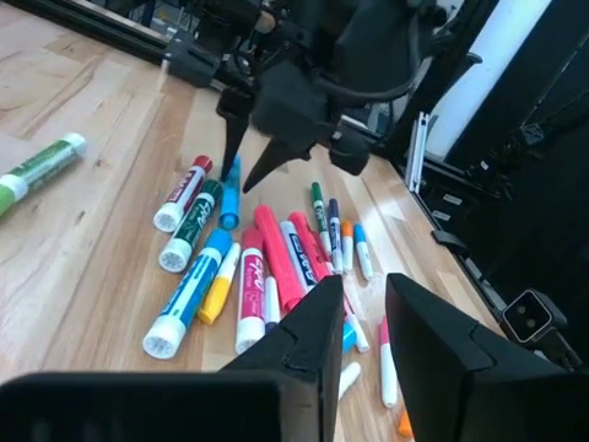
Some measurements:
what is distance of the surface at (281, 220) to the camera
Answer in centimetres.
40.6

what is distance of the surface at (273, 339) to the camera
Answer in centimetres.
6.9

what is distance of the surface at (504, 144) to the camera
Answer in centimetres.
78.5

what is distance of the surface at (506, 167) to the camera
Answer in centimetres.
78.8

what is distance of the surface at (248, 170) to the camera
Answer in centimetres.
46.6

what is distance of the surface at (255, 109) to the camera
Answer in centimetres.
28.7

